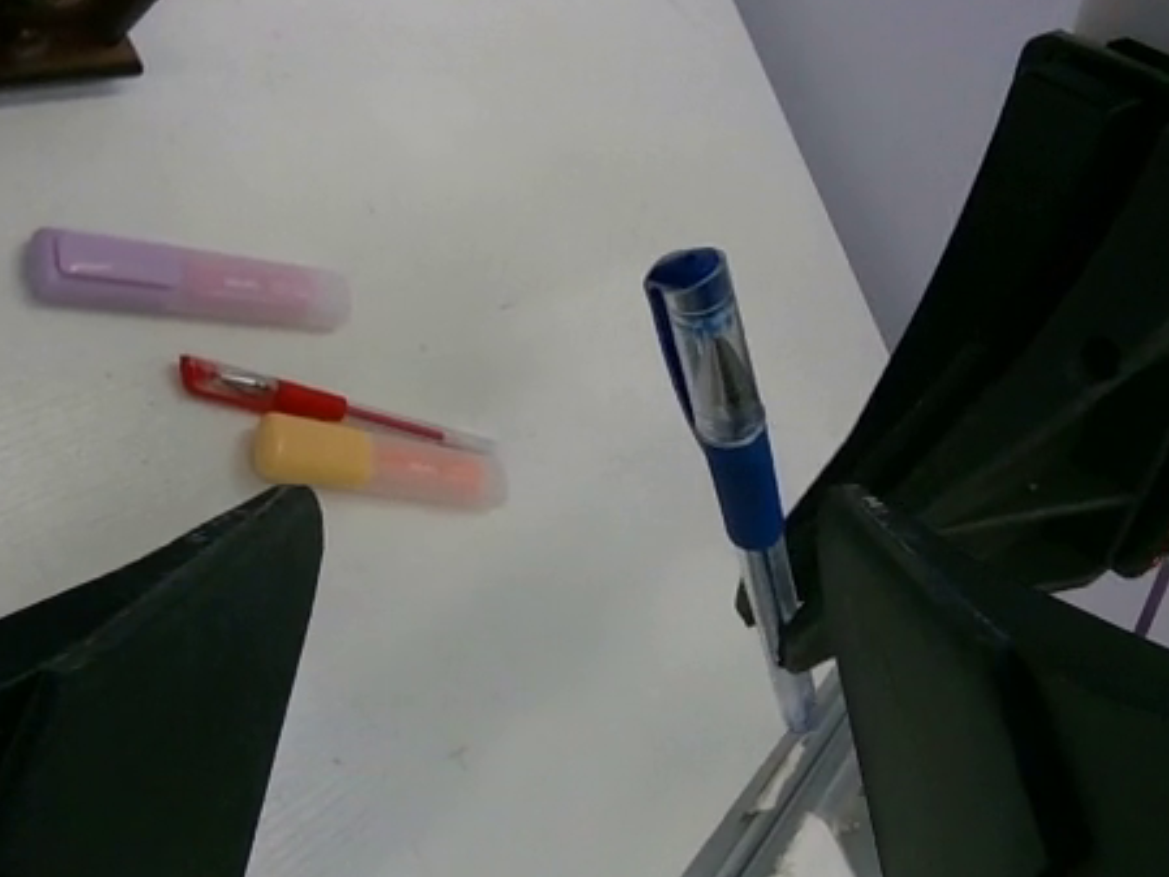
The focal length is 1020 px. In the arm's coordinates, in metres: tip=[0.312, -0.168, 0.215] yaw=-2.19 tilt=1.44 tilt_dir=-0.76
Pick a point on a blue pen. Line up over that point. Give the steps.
Blue pen: pixel (688, 287)
Spot straight below the gripper: (10, 711)
Error right in the picture ≈ -0.012 m (measured in the arm's xy plane; from this camera angle, the point appears right of the landing spot)
Error up in the picture ≈ 0.016 m
Picture right, in the arm's axes = (cos(yaw), sin(yaw)) = (cos(-2.19), sin(-2.19)) = (-0.580, -0.814)
Picture up, in the arm's axes = (-sin(yaw), cos(yaw)) = (0.814, -0.580)
Move = error right × picture right + error up × picture up = -0.012 × (-0.580, -0.814) + 0.016 × (0.814, -0.580) = (0.020, 0.000) m
New position = tip + move = (0.312, -0.168) + (0.020, 0.000) = (0.332, -0.168) m
Length of the move = √(0.020² + 0.000²) = 0.02000 m
Lined up before the move (within 0.02 m)? 0.02000 ≥ 0.02, so no
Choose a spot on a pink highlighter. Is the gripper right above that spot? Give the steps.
Pink highlighter: pixel (74, 269)
Spot straight below the gripper: (10, 711)
Error right in the picture ≈ -0.021 m (measured in the arm's xy plane; from this camera angle, the point appears right of the landing spot)
Error up in the picture ≈ 0.131 m
Picture right, in the arm's axes = (cos(yaw), sin(yaw)) = (cos(-2.19), sin(-2.19)) = (-0.580, -0.814)
Picture up, in the arm's axes = (-sin(yaw), cos(yaw)) = (0.814, -0.580)
Move = error right × picture right + error up × picture up = -0.021 × (-0.580, -0.814) + 0.131 × (0.814, -0.580) = (0.119, -0.059) m
New position = tip + move = (0.312, -0.168) + (0.119, -0.059) = (0.431, -0.227) m
Length of the move = √(0.119² + (-0.059)²) = 0.133 m
Lined up (within 0.02 m)? 0.133 ≥ 0.02, so no
